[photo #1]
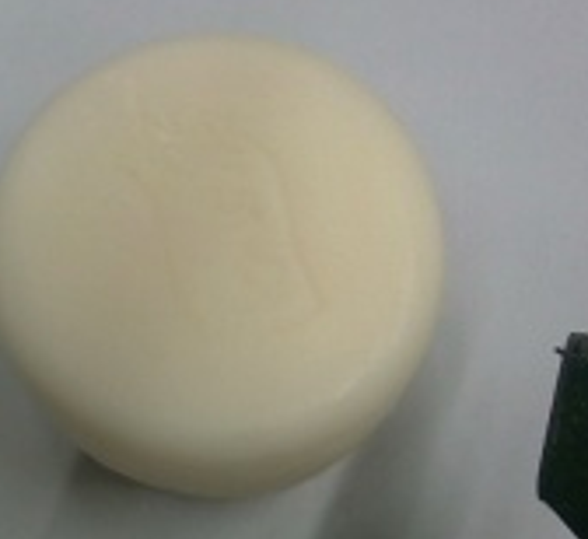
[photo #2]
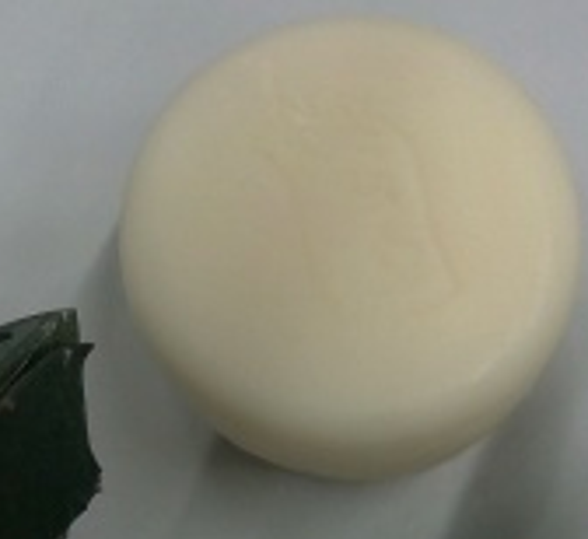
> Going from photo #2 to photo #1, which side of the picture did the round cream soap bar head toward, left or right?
left
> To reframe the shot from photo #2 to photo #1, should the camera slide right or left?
right
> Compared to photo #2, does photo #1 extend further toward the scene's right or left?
right
